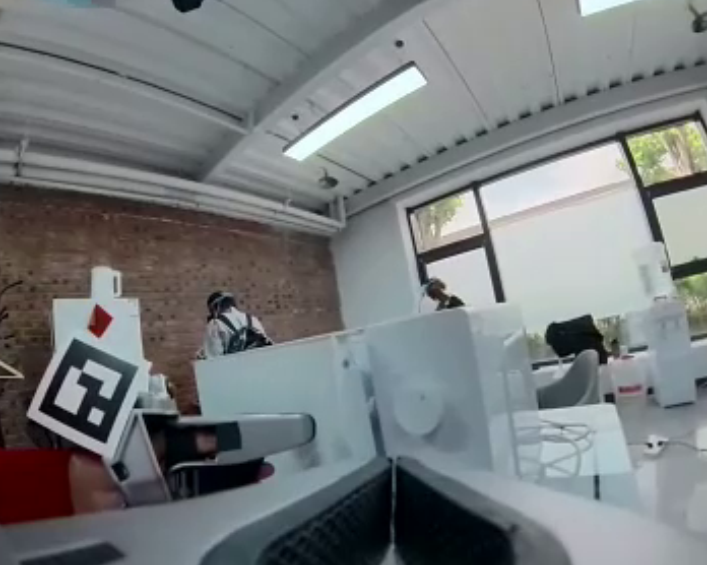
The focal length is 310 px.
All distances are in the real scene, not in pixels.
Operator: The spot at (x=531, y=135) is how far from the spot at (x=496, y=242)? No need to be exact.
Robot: roughly 1.1 meters
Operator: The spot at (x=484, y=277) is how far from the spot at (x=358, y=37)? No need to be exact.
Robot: roughly 2.5 meters
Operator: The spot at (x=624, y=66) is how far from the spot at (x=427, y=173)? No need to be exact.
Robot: roughly 2.1 meters
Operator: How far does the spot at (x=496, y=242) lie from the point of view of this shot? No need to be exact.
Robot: roughly 3.0 meters
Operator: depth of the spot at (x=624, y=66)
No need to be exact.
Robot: roughly 1.7 meters
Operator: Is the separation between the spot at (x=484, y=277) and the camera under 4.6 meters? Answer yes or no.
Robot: yes
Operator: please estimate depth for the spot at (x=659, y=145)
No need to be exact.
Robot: roughly 2.0 meters
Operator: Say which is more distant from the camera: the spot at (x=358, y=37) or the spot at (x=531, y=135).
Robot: the spot at (x=531, y=135)
